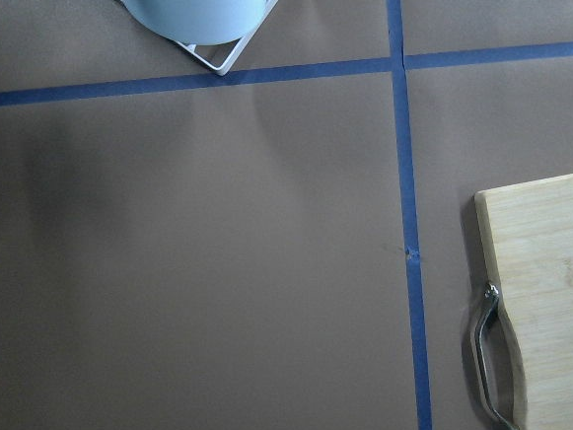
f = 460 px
What depth would a depth sensor at the camera report for the surface at (541, 5)?
about 30.8 cm

Checking: how far is the surface at (568, 141) from my camera right now?
about 30.8 cm

How far is the surface at (490, 297) from me, looking through this camera?
about 30.1 cm

Depth of the surface at (88, 161) from the viewer?
about 31.1 cm

Could you check if the surface at (35, 142) is closer to the camera than 80 cm?
yes

How far from the camera would you say the surface at (163, 177) is?
about 31.1 cm

What is the distance between the camera and the surface at (422, 420)?
about 31.1 cm

